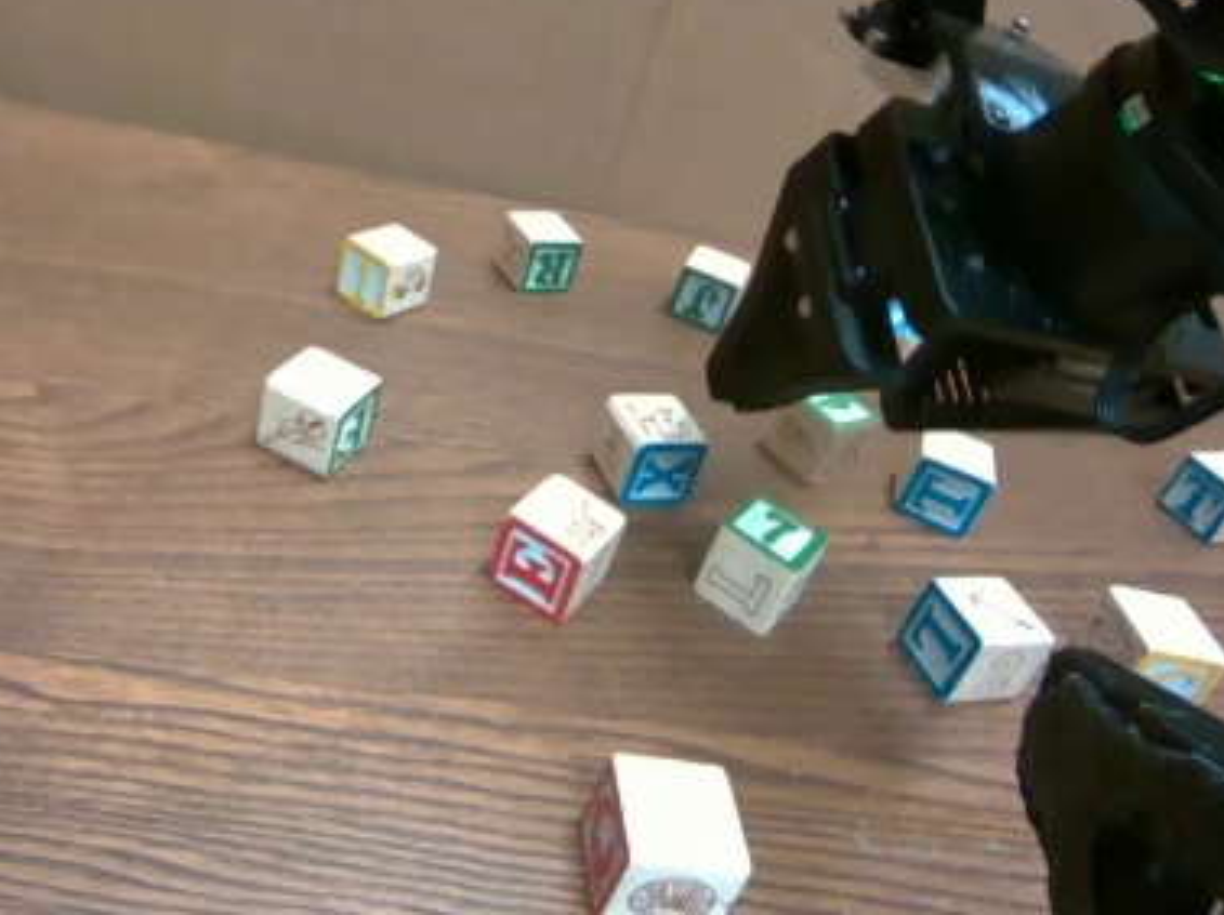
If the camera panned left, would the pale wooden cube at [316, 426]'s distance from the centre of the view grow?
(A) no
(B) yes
A
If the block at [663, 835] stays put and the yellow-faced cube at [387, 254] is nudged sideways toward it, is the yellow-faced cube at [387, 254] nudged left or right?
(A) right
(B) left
A
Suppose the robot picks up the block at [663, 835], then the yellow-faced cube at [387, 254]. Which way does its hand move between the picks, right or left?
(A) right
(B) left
B
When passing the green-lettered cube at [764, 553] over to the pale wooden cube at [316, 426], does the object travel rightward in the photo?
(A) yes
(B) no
B
